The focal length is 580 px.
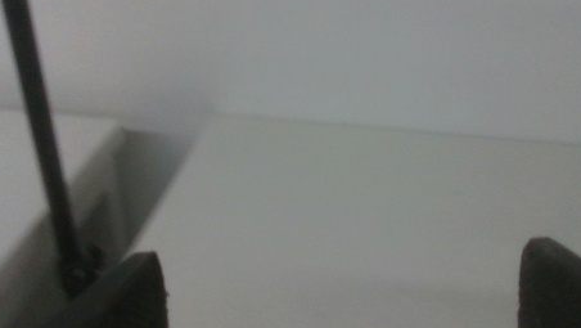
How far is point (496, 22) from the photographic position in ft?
1.95

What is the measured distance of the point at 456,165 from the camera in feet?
2.03

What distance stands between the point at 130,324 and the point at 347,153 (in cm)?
54.8

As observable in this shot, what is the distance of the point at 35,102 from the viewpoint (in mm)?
448

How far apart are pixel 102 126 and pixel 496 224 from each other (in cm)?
44.9

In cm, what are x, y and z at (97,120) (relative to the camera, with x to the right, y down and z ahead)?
(-22.5, -5.2, 70.2)

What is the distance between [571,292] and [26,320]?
572 mm

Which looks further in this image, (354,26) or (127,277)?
(354,26)

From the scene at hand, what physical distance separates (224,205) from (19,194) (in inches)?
7.58

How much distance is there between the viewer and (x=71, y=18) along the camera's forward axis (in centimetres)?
68.3

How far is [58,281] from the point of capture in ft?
1.86

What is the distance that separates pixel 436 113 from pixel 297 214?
22.6 centimetres

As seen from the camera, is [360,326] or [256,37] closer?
[360,326]

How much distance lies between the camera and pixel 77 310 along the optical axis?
0.314 feet

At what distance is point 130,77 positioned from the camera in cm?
71.3

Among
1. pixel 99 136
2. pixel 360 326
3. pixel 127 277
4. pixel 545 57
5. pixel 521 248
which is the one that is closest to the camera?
pixel 127 277

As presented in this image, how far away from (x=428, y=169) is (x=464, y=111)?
9.7 centimetres

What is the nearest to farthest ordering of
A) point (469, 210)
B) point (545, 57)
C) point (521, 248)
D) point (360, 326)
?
1. point (360, 326)
2. point (521, 248)
3. point (469, 210)
4. point (545, 57)

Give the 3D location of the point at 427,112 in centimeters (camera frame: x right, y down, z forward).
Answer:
(16.0, -6.0, 66.9)

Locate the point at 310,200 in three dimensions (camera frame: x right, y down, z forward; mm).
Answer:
(20, 35, 570)

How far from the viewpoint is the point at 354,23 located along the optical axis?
2.049ft

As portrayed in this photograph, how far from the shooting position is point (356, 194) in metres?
0.58

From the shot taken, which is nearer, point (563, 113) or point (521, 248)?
point (521, 248)
